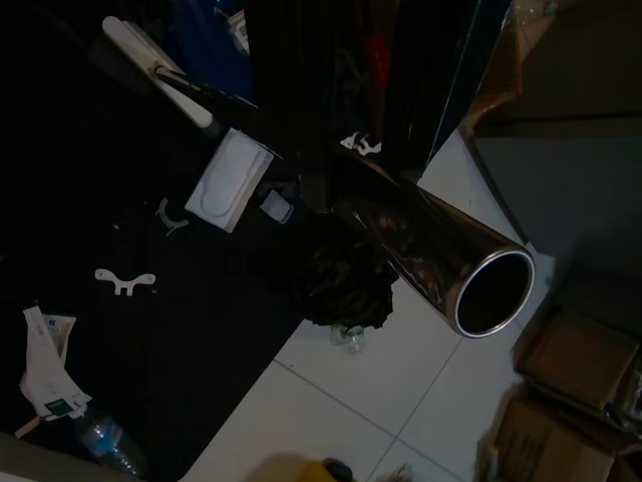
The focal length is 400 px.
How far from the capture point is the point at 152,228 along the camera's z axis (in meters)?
0.622

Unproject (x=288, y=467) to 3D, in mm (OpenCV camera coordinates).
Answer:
(-69, 482, 879)

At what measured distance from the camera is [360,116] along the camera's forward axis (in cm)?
75.1

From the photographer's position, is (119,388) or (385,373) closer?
(119,388)

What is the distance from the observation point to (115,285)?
0.612 m

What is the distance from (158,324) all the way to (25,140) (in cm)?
32.5

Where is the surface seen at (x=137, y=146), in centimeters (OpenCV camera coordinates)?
(-27.0, -15.3, 59.0)

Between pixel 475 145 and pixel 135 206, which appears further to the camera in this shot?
pixel 475 145

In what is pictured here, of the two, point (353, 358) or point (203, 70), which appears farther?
point (353, 358)

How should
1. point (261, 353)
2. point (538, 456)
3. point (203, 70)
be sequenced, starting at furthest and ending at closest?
point (538, 456) > point (261, 353) > point (203, 70)

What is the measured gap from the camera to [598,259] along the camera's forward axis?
3.123 feet

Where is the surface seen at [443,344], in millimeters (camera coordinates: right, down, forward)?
(324, 249, 1037)

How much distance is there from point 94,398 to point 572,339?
1.200 meters

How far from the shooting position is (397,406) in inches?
39.49

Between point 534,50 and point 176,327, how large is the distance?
1.016m

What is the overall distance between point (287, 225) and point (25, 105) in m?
0.417

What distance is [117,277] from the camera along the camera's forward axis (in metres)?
0.611

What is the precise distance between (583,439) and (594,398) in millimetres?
122

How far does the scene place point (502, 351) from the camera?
1.167 meters

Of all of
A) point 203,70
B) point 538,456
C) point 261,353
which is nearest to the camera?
point 203,70

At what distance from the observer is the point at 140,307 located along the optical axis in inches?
25.06

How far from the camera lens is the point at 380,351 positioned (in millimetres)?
937

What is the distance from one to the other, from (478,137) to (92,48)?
2.439 feet
